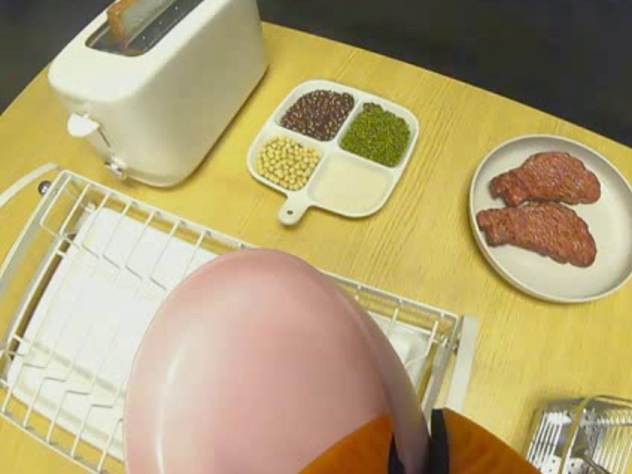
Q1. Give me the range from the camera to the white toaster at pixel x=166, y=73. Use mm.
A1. Somewhere near 383 millimeters.

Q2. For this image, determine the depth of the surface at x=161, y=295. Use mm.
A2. Approximately 442 millimeters.

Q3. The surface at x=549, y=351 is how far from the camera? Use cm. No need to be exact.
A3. Somewhere near 41 centimeters.

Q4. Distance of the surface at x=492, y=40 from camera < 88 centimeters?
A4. Yes

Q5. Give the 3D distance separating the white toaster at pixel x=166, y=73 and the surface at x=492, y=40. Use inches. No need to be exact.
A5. Approximately 15 inches.

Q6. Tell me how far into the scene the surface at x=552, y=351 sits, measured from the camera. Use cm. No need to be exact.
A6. Roughly 41 centimeters from the viewpoint.

